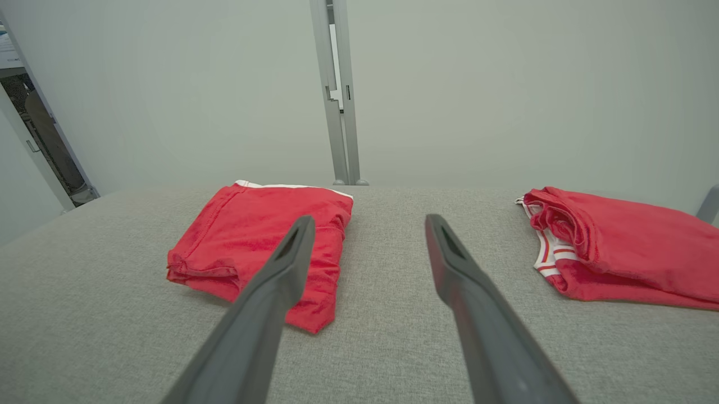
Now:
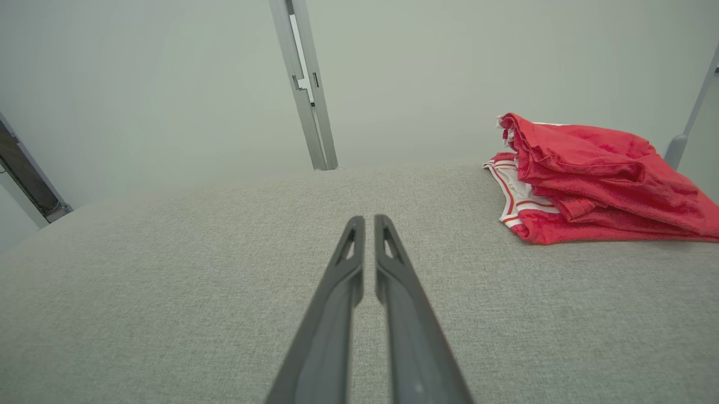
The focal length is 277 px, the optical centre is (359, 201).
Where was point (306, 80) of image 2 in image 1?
[338, 92]
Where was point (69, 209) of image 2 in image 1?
[95, 192]
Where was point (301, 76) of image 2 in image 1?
[334, 87]
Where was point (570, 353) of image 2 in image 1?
out of view
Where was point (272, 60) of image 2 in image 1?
[306, 69]
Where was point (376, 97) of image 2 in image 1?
[406, 115]
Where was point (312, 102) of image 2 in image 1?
[341, 109]
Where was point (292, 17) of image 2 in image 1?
[332, 26]
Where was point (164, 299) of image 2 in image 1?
[179, 309]
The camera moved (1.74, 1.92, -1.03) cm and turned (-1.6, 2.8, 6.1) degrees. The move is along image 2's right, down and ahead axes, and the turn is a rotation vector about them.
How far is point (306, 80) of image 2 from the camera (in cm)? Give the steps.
Same point in image 1: (338, 92)
Lens distortion: small
Corrected for the turn = (338, 92) rotated by (1.6, -2.8, -6.1) degrees = (312, 86)
Disparity in x = 312 - 306 = 6 px, too small to triangulate
Depth by eye ~ 71.6 cm
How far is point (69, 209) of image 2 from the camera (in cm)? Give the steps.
Same point in image 1: (95, 192)
Lens distortion: too large to triangulate
Depth by eye ~ 99.4 cm
